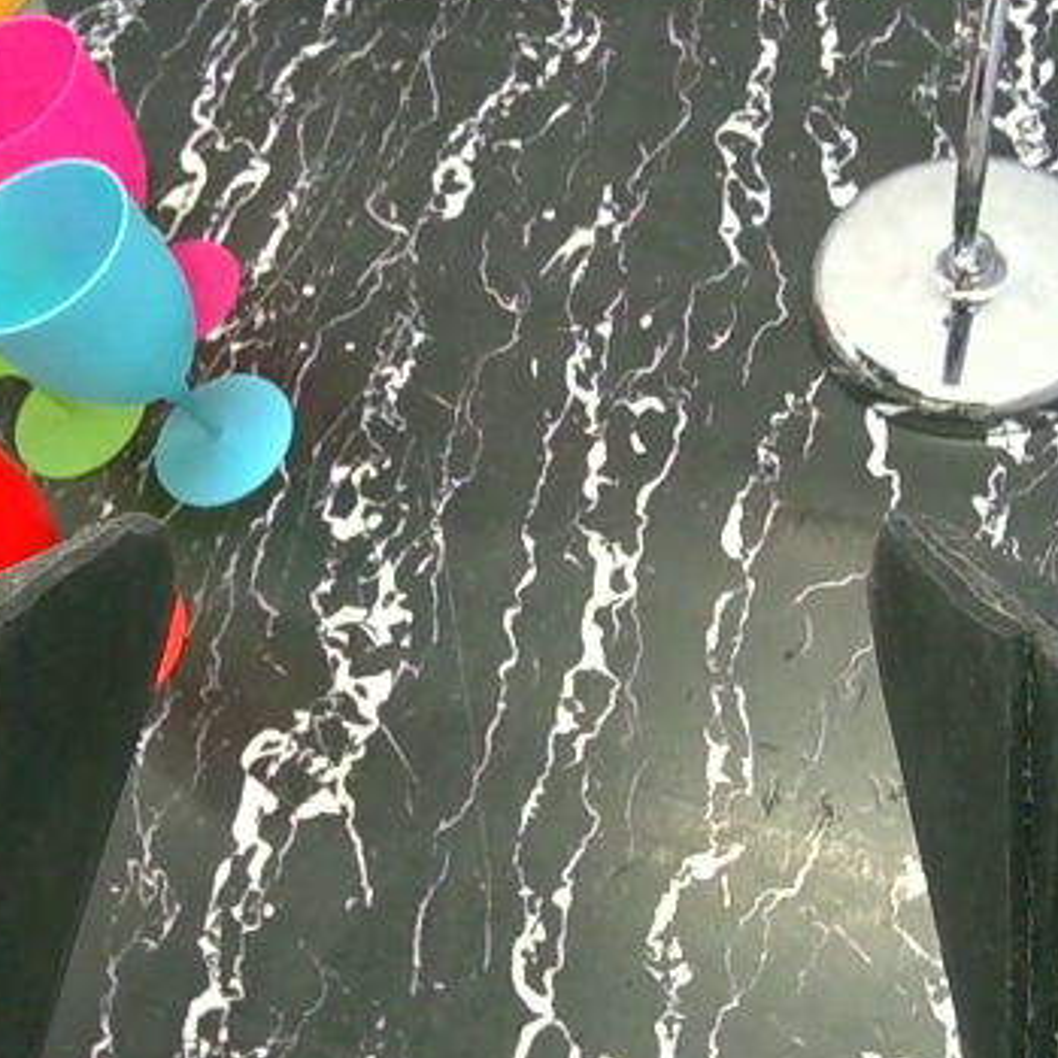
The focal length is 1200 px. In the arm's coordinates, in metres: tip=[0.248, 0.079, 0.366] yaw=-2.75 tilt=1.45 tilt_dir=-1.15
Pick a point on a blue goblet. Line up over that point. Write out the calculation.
Blue goblet: at (119, 344)
Spot straight below the gripper: (765, 938)
Offset right in the picture: about -0.225 m
Offset up in the picture: about 0.211 m
Picture right, in the arm's axes = (cos(yaw), sin(yaw)) = (cos(-2.75), sin(-2.75)) = (-0.924, -0.382)
Picture up, in the arm's axes = (-sin(yaw), cos(yaw)) = (0.382, -0.924)
Move = offset right * picture right + offset up * picture up = -0.225 * (-0.924, -0.382) + 0.211 * (0.382, -0.924) = (0.289, -0.109) m
New position = tip + move = (0.248, 0.079) + (0.289, -0.109) = (0.537, -0.030) m
Distance to move = sqrt(0.289^2 + (-0.109)^2) = 0.309 m
Already lined up (within 0.02 m)? 0.309 >= 0.02, so no
